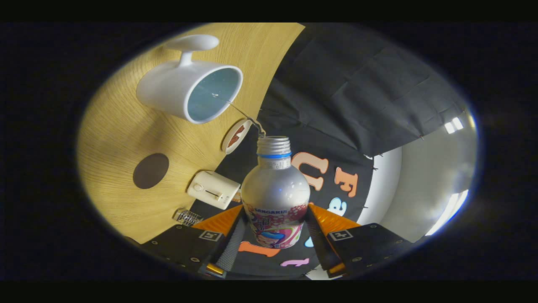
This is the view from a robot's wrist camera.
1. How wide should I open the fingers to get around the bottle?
2.3 inches
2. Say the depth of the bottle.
4.1 inches
